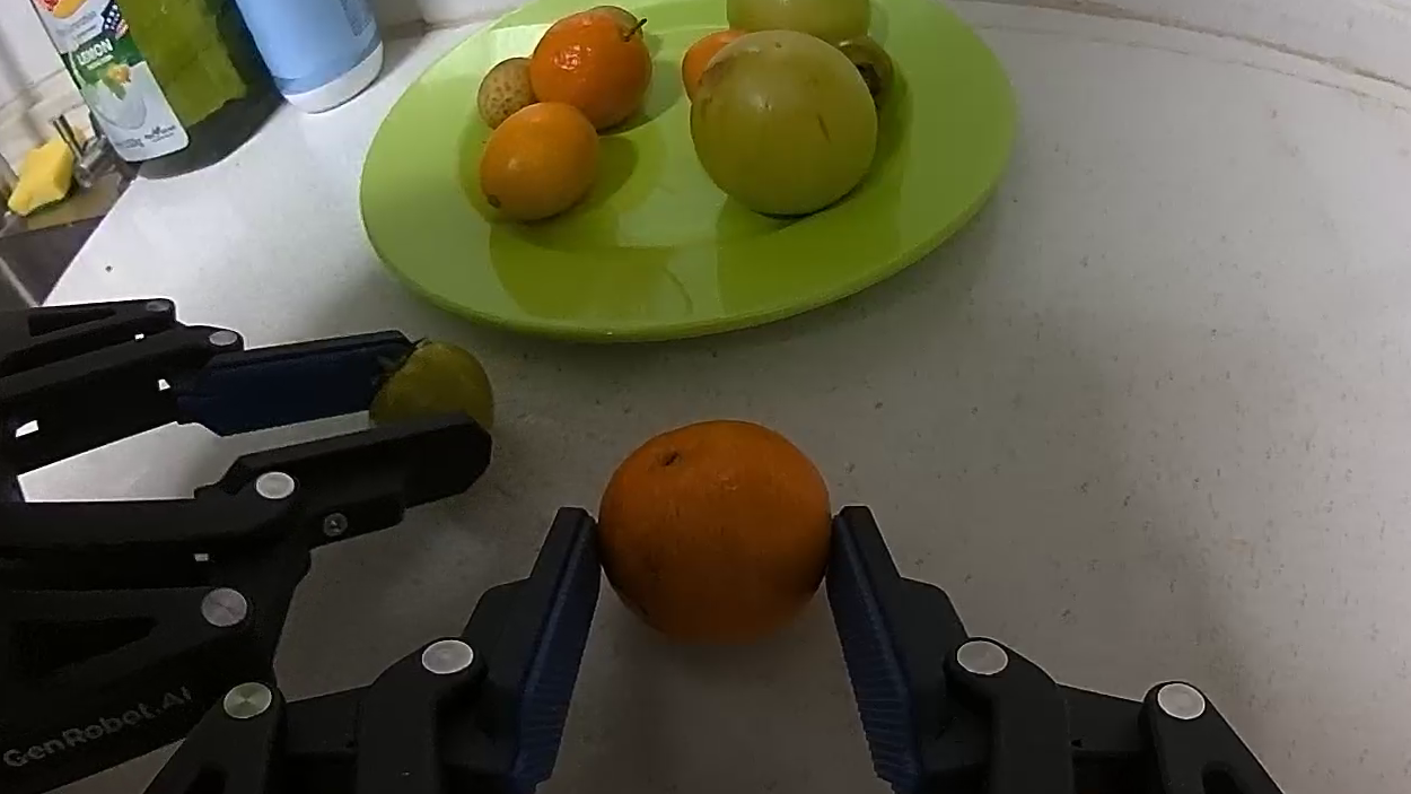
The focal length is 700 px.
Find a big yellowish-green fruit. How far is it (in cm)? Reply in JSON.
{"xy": [780, 113], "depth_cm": 16.0}
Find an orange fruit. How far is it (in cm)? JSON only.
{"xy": [711, 526], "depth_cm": 10.5}
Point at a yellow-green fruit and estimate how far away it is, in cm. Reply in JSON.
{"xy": [441, 378], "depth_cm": 13.9}
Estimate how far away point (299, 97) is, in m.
0.28
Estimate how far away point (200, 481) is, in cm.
16.4
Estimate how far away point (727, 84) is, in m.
0.16
